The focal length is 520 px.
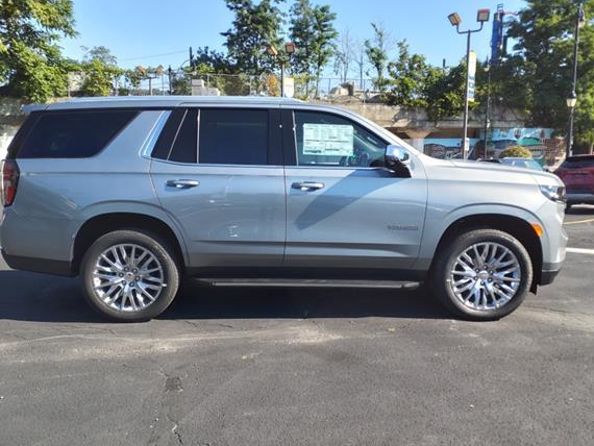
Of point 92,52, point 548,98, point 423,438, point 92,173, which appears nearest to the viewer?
point 423,438

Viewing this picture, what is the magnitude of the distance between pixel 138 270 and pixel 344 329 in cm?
196

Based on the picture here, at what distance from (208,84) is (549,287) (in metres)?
29.0

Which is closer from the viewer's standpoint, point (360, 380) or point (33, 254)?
point (360, 380)

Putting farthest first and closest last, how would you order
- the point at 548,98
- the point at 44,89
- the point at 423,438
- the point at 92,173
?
the point at 548,98
the point at 44,89
the point at 92,173
the point at 423,438

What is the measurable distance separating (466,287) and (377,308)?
90 centimetres

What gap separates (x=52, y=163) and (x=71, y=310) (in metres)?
1.54

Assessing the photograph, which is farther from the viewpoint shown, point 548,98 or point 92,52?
point 92,52

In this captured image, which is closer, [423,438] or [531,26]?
[423,438]

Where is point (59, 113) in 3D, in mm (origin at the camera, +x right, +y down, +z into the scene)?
(-2194, -1017, 4781)

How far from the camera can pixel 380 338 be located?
14.6 feet

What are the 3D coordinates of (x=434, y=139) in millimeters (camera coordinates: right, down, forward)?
(8760, -5365, 33683)

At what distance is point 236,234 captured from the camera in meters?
4.67

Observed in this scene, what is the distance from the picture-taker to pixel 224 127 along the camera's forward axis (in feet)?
15.7

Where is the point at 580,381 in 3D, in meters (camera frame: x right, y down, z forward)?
(1.95, 1.09, 3.62)

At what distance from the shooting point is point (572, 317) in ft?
16.5

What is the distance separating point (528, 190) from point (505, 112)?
32.4 m

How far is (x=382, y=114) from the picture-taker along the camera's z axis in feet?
112

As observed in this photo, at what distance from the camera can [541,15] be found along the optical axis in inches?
1294

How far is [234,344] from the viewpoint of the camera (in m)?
4.32

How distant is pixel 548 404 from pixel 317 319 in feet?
7.07

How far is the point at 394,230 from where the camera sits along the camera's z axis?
4.69 meters

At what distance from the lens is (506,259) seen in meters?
4.81
